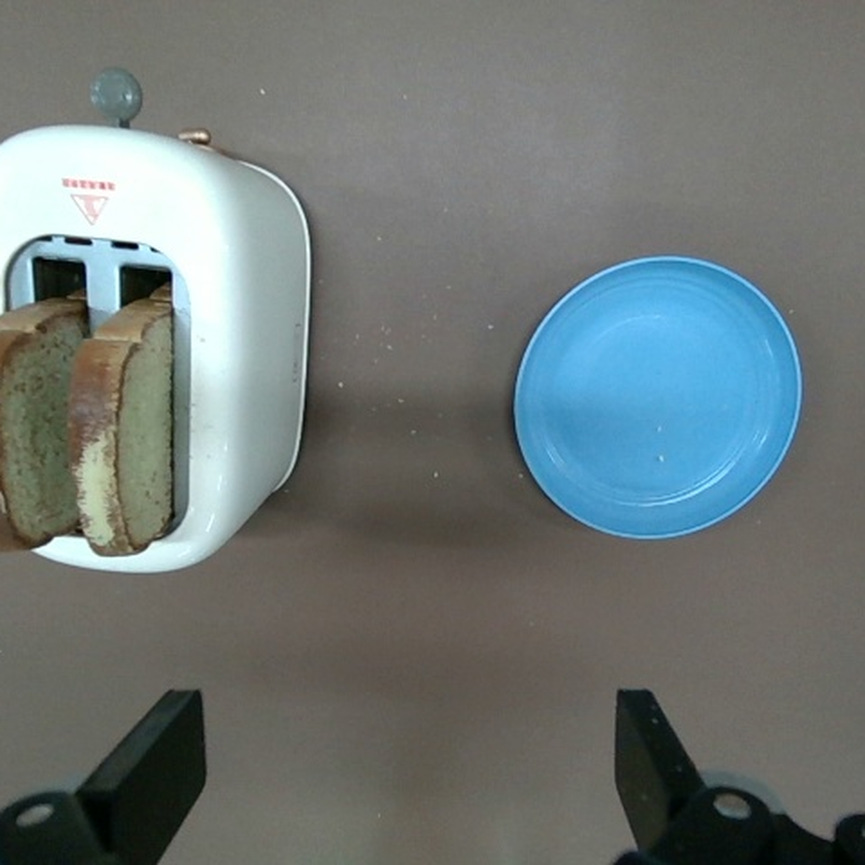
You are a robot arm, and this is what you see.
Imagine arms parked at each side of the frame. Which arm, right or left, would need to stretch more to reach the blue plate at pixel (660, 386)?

left

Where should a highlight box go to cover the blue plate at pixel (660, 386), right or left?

right

